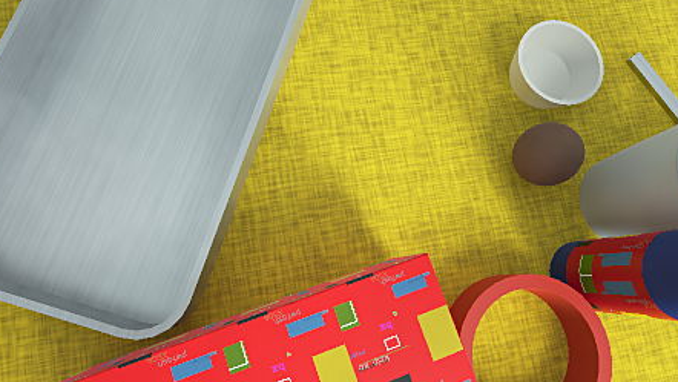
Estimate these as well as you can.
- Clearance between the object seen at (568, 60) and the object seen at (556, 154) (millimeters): 15
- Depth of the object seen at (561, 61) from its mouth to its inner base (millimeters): 19
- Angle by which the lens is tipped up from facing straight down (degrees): 15
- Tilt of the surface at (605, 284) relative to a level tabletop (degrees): 90
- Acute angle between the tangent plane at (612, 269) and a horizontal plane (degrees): 90
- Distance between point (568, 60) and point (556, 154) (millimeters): 96
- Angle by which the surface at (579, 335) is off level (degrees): 90
